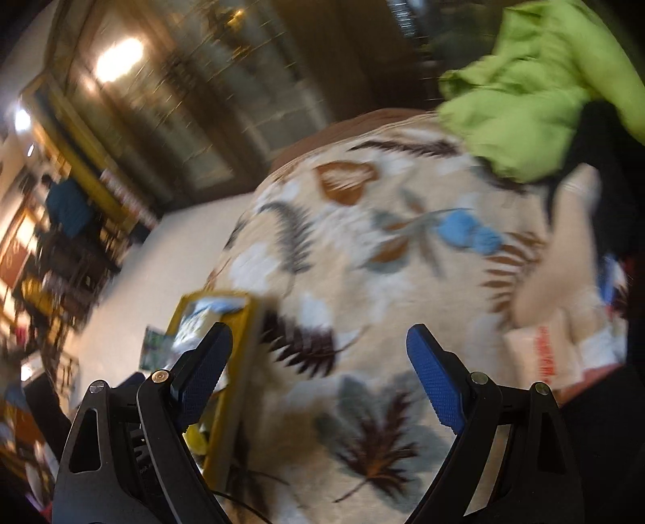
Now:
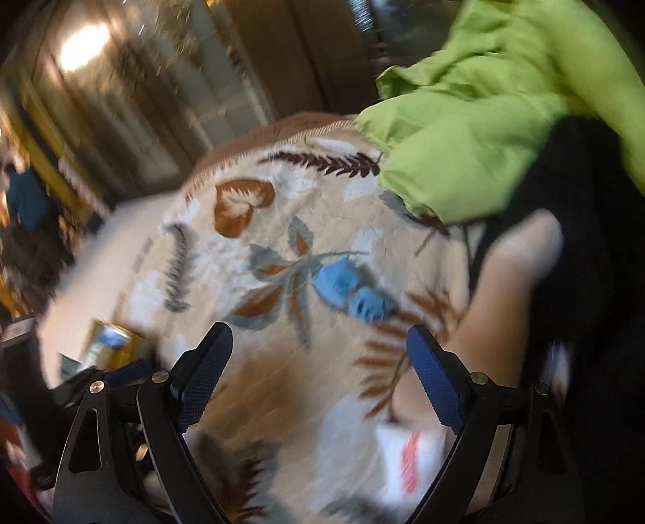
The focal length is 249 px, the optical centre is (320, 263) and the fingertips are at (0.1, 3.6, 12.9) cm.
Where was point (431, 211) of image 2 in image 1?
[513, 173]
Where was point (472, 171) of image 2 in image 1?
[539, 144]
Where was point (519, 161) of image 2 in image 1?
[564, 136]
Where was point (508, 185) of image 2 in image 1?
[560, 153]
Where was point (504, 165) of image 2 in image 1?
[555, 139]
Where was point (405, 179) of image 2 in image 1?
[498, 150]
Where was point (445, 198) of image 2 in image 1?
[526, 162]
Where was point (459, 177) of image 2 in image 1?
[532, 148]
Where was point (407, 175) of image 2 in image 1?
[499, 147]
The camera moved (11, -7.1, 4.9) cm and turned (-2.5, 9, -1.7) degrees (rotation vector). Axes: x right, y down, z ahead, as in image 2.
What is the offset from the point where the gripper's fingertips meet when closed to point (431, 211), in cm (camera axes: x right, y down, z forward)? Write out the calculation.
In image 1: (513, 173)
Lens distortion: too large to triangulate
Depth by eye ≈ 21.8 cm
Right of the camera ≈ 10.6 cm
Down from the camera ≈ -5.0 cm
Offset = (right, down, depth) - fingertips = (10.6, -5.0, 21.8) - (0.1, 3.6, 12.9) = (10.5, -8.6, 8.9) cm
Would closing now pinch that exact spot? no
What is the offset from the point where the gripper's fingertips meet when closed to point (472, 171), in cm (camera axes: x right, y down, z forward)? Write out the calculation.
In image 1: (539, 144)
Lens distortion: too large to triangulate
Depth by eye ≈ 17.3 cm
Right of the camera ≈ 13.0 cm
Down from the camera ≈ -7.8 cm
Offset = (right, down, depth) - fingertips = (13.0, -7.8, 17.3) - (0.1, 3.6, 12.9) = (12.9, -11.4, 4.4) cm
Would closing now pinch that exact spot? no
